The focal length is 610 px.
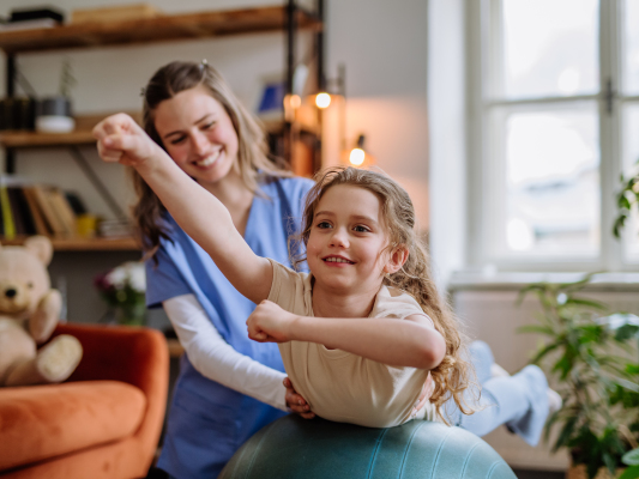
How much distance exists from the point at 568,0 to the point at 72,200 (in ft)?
7.95

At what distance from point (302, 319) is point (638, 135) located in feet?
8.02

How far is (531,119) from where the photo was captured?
2794 mm

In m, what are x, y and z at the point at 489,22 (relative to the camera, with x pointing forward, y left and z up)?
(2.81, -0.79, 1.00)

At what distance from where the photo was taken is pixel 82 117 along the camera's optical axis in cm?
290

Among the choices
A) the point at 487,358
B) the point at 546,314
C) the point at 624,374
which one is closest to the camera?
the point at 487,358

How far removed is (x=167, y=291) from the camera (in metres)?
1.19

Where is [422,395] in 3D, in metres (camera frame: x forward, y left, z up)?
(0.88, -0.15, -0.23)

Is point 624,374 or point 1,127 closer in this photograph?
point 624,374

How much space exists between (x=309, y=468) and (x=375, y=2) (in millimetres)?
2117

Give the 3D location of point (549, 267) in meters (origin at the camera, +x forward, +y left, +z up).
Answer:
(2.74, -1.04, -0.13)

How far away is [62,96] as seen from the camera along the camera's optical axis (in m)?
2.84

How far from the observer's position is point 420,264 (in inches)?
36.9

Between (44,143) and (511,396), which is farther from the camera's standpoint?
(44,143)

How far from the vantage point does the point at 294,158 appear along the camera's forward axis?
7.71 ft

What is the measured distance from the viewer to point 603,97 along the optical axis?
8.66 feet

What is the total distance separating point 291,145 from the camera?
2312 mm

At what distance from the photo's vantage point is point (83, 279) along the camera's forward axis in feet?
9.76

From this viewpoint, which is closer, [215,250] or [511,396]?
[215,250]

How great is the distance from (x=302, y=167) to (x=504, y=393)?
1.41 metres

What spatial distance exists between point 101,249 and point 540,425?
2227mm

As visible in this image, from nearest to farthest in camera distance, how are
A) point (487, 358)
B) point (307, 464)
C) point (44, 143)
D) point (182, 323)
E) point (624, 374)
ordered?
point (307, 464), point (182, 323), point (487, 358), point (624, 374), point (44, 143)

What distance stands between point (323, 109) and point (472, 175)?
81 cm
